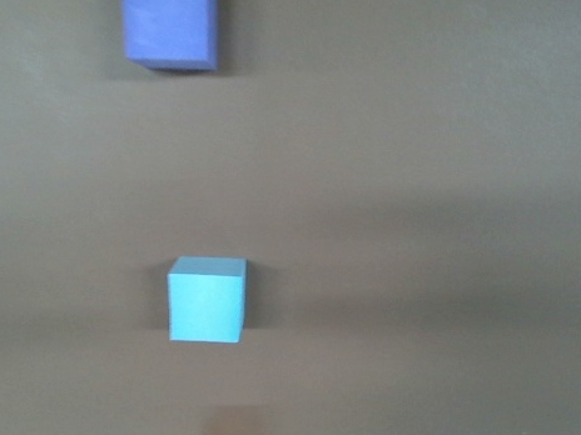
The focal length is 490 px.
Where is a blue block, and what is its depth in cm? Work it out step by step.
Pixel: (207, 285)
Edges: (170, 298), (245, 300)
Apparent size = √((245 − 170)² + (300 − 298)²) = 75 px
Physical size ≈ 6.3 cm
Depth = focal length × physical size / apparent size = 490 × 6.3 / 75 = 41.2 cm
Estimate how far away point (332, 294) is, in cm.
46.6
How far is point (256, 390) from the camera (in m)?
0.501
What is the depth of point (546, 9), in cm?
38.4
